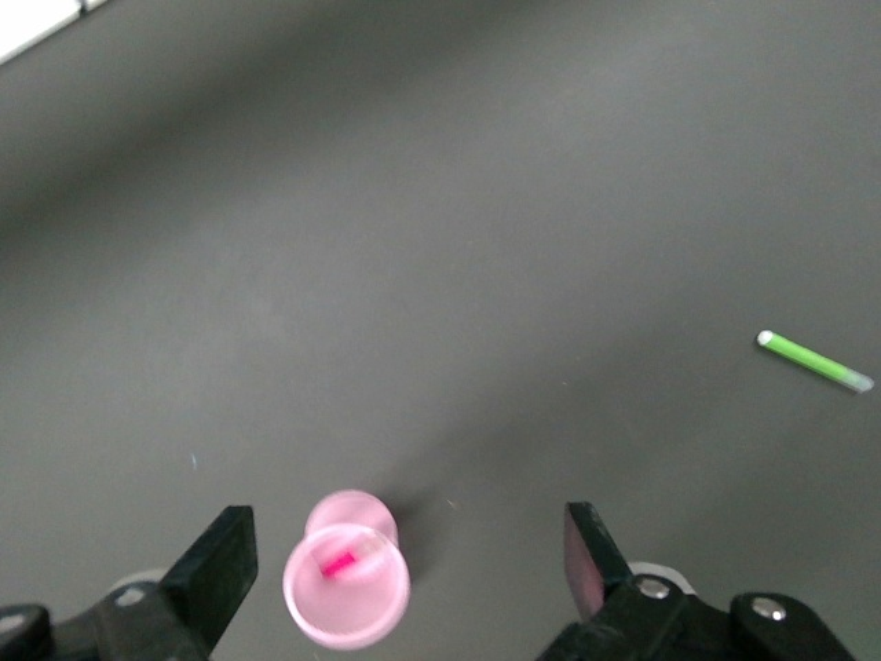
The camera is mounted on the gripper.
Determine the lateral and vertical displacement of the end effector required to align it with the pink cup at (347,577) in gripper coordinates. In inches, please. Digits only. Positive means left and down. 3.0, 7.0
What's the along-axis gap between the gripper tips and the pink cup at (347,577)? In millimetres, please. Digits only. 291
